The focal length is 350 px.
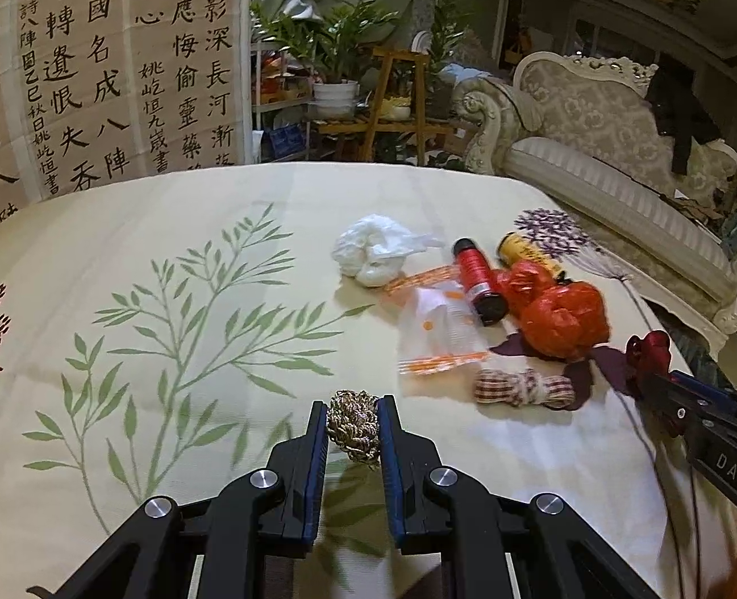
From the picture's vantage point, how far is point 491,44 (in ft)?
10.91

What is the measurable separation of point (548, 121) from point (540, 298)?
2061 mm

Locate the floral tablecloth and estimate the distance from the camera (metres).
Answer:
(121,342), 0.160 metres

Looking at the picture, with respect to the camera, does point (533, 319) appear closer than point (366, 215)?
Yes

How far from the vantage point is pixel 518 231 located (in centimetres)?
29.8

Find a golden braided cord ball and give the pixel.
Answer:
(354,427)

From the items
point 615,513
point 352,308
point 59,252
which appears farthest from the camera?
point 59,252

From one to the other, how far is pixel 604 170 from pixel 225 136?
4.974ft

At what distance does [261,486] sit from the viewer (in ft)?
0.23

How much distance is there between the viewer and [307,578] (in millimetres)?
93

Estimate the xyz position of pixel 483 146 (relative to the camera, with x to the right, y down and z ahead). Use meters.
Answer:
(0.535, -0.717, 1.452)

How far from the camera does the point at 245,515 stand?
60 mm

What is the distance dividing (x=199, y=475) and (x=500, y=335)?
174 millimetres

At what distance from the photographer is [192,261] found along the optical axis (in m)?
0.22

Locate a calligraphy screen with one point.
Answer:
(36, 75)

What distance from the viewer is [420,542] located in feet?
0.20

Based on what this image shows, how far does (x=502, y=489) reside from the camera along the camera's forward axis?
4.94 inches

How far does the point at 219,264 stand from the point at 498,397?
19.0cm

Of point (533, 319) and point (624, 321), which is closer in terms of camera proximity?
point (533, 319)

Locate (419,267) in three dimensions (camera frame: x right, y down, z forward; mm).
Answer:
(35, -22, 237)
